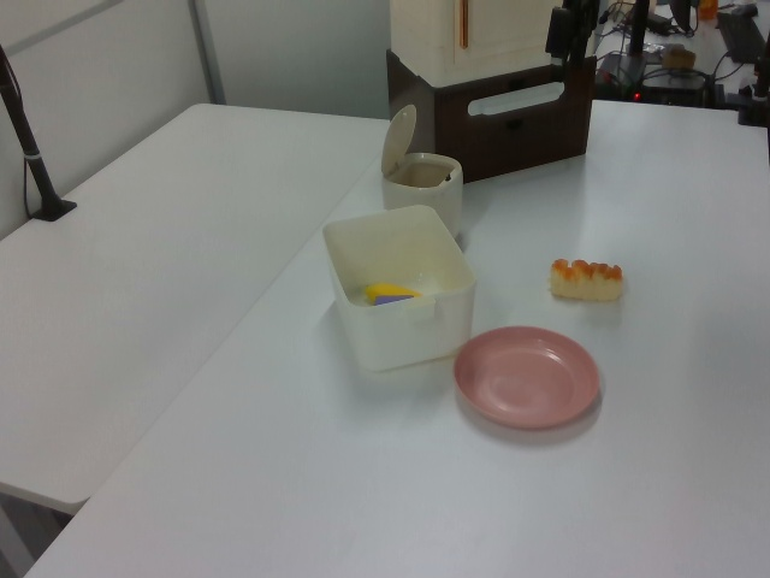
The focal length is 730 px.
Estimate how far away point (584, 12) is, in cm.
102.0
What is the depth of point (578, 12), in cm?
101.5
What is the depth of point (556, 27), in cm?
100.2
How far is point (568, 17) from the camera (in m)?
0.984
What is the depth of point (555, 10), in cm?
99.1
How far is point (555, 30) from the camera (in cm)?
99.9
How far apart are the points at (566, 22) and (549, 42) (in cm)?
3.5
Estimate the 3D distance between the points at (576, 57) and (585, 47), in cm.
1.9
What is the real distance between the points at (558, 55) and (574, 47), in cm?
11.6
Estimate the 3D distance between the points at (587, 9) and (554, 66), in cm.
9.4
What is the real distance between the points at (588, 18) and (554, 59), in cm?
8.5
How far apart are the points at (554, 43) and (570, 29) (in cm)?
3.1
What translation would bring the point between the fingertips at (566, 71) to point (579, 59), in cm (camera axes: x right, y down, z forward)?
2.6, -2.6, 2.5
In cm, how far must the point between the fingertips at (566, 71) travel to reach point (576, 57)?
4.5
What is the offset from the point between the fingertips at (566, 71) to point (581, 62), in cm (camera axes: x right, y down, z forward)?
3.0, -2.2, 2.5
